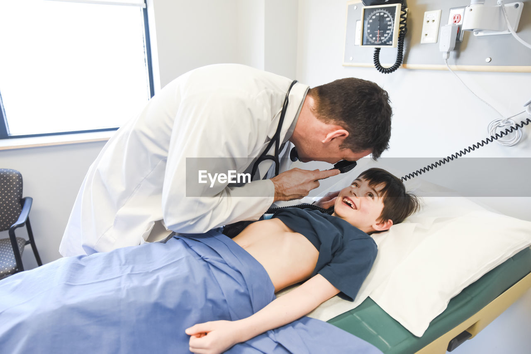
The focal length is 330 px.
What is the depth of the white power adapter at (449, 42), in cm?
127.5
